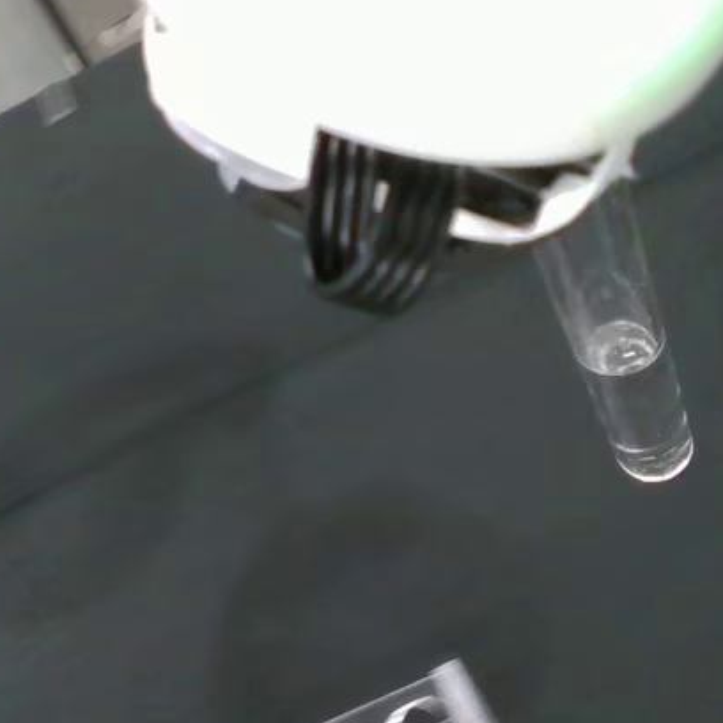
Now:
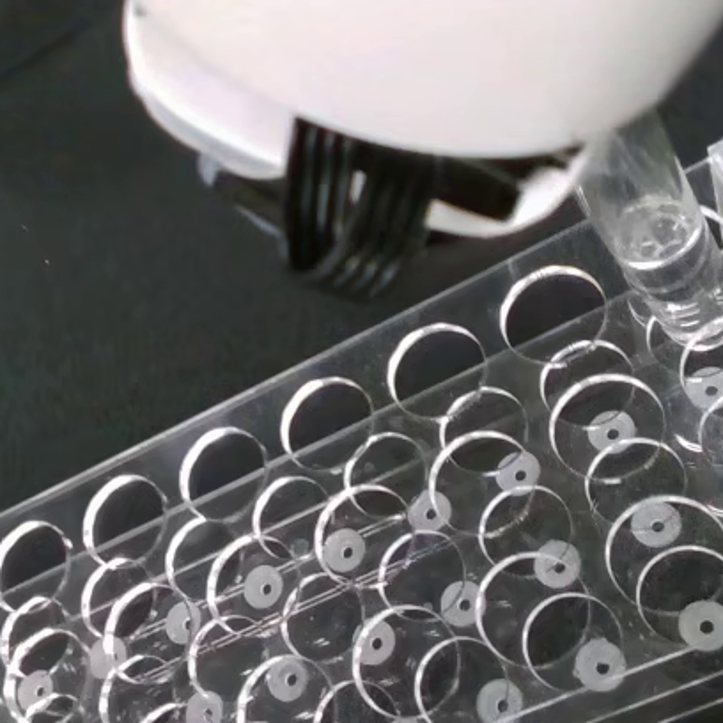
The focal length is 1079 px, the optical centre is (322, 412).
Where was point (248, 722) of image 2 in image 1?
out of view
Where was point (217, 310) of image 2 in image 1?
[138, 720]
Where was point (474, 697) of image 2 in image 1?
out of view
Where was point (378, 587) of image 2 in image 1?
out of view
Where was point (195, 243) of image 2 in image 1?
[126, 665]
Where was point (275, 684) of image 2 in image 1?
out of view
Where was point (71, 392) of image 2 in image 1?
out of view
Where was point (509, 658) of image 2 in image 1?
out of view
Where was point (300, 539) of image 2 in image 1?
out of view
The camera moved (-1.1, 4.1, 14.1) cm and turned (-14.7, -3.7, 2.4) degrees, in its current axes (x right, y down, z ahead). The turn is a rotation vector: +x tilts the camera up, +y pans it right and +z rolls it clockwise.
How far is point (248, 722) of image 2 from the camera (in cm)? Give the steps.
Match in image 1: out of view, so can't triangulate
Estimated depth ≈ 26.4 cm
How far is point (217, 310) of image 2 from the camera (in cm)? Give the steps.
Match in image 1: (138, 720)
Lens distortion: small
Corrected for the turn = (138, 720) rotated by (14.7, 3.7, -2.4) degrees = (222, 439)
Parallax in y = 439 − 310 = 129 px
Pixels from centre = 439 − 412 = 27 px
Depth = (focal length × move down − pixels from centre × move ahead) ÷ parallax = (1079 × 4.1 − 27 × 14.1) ÷ 129 = (4423.9 − 380.7) ÷ 129 = 4043.2 ÷ 129 = 31.3 cm
